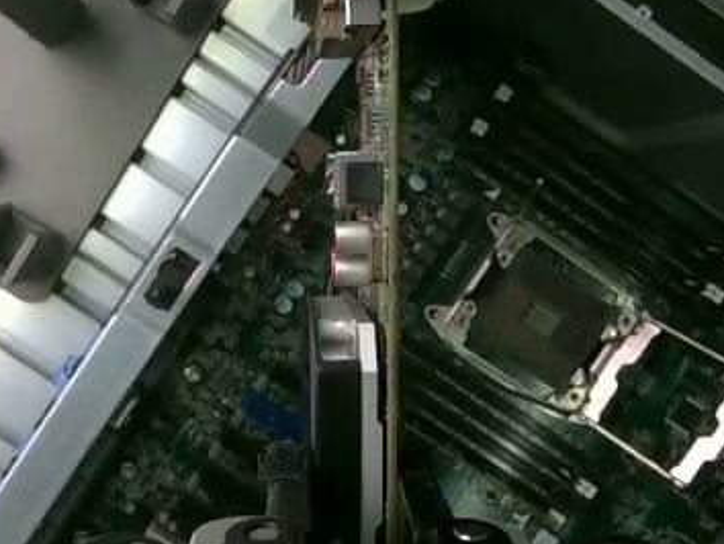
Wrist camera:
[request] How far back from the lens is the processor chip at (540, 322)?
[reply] About 40.6 cm.
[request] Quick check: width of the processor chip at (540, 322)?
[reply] 6.3 cm wide.
